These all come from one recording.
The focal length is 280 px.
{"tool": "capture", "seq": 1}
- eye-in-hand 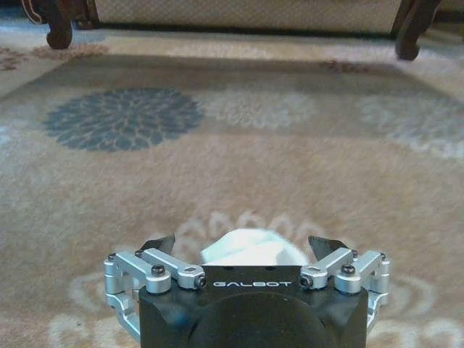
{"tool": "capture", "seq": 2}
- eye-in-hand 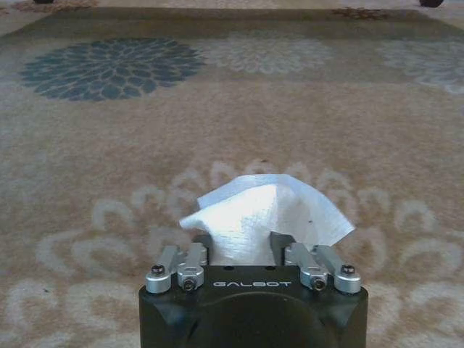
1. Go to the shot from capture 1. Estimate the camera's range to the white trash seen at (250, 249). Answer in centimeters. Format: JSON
{"estimate_cm": 29.3}
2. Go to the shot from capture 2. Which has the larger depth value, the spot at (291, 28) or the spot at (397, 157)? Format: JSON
{"estimate": "spot at (291, 28)"}
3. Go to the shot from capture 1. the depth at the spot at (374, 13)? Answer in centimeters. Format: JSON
{"estimate_cm": 152.9}
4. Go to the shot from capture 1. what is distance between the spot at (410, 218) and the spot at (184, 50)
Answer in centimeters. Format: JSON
{"estimate_cm": 112.9}
